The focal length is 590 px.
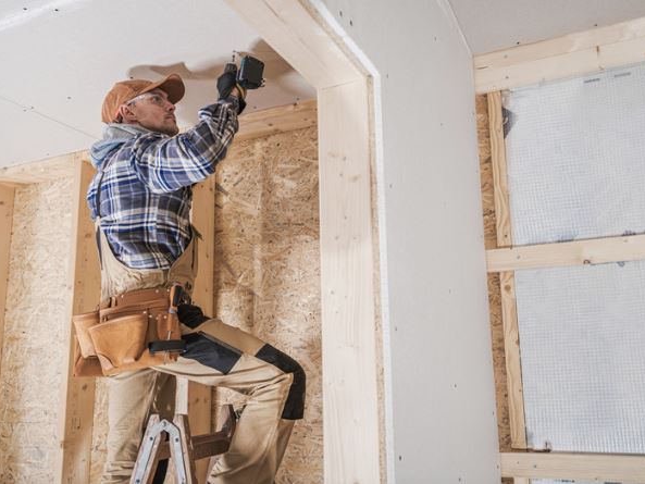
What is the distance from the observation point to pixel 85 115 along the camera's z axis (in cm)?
278

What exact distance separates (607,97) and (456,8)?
27.9 inches

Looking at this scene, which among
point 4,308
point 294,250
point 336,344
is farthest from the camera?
point 4,308

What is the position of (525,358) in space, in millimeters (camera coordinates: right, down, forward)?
(805, 460, 2320)

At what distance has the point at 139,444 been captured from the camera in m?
2.03

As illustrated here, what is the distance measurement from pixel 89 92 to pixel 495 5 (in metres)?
1.71

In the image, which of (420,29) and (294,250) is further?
(294,250)

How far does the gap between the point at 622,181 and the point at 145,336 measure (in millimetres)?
1847

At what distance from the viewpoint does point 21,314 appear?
3507 mm

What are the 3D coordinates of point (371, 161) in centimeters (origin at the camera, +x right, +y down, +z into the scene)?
(13, -21, 154)

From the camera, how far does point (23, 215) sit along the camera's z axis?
364 centimetres

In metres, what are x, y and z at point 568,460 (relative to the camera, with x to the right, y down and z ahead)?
(0.90, 0.80, 2.15)

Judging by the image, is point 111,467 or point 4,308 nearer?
point 111,467

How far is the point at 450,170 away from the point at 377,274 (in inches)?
32.1

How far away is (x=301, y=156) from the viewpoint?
288 centimetres

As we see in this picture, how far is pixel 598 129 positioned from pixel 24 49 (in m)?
2.20

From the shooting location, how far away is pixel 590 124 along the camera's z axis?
7.75ft

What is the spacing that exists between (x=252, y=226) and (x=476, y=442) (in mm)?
1471

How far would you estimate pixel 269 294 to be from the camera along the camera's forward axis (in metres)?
2.83

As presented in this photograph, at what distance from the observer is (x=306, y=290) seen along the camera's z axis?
9.01 feet

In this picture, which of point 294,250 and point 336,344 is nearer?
point 336,344

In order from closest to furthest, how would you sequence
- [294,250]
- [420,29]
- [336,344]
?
[336,344]
[420,29]
[294,250]

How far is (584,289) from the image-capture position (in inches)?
89.0
